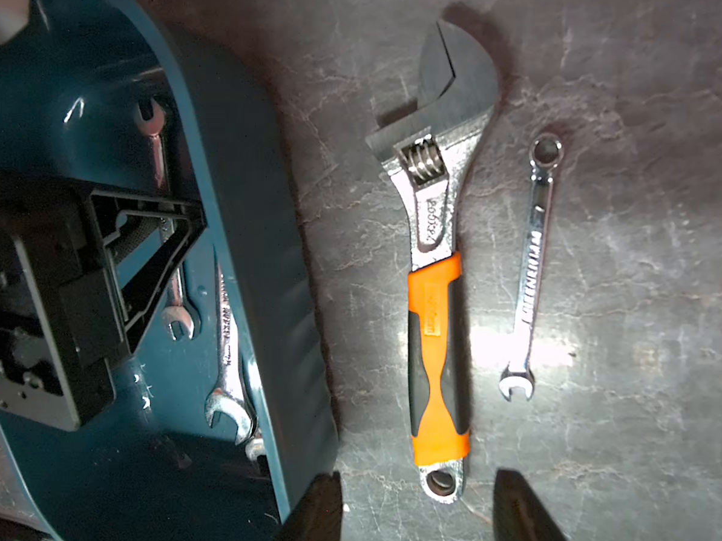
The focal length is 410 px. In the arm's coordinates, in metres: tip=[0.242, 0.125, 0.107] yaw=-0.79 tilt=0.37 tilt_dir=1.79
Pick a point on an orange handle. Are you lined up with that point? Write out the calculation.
Orange handle: at (436, 313)
Where the gripper would land: (482, 328)
Gap right in the picture ≈ -0.018 m
Gap up in the picture ≈ 0.010 m
Picture right, in the arm's axes = (cos(yaw), sin(yaw)) = (cos(-0.79), sin(-0.79)) = (0.704, -0.710)
Picture up, in the arm's axes = (-sin(yaw), cos(yaw)) = (0.710, 0.704)
Move = gap right × picture right + gap up × picture up = -0.018 × (0.704, -0.710) + 0.010 × (0.710, 0.704) = (-0.006, 0.020) m
New position = tip + move = (0.242, 0.125) + (-0.006, 0.020) = (0.236, 0.145) m
Distance to move = √((-0.006)² + 0.020²) = 0.021 m
Lined up (within 0.02 m)? 0.021 ≥ 0.02, so no
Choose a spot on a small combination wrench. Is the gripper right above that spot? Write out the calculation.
Small combination wrench: at (532, 268)
Where the gripper would land: (482, 328)
Gap right in the picture ≈ 0.020 m
Gap up in the picture ≈ 0.028 m
Picture right, in the arm's axes = (cos(yaw), sin(yaw)) = (cos(-0.79), sin(-0.79)) = (0.704, -0.710)
Picture up, in the arm's axes = (-sin(yaw), cos(yaw)) = (0.710, 0.704)
Move = gap right × picture right + gap up × picture up = 0.020 × (0.704, -0.710) + 0.028 × (0.710, 0.704) = (0.034, 0.006) m
New position = tip + move = (0.242, 0.125) + (0.034, 0.006) = (0.276, 0.131) m
Distance to move = √(0.034² + 0.006²) = 0.035 m
Lined up (within 0.02 m)? 0.035 ≥ 0.02, so no
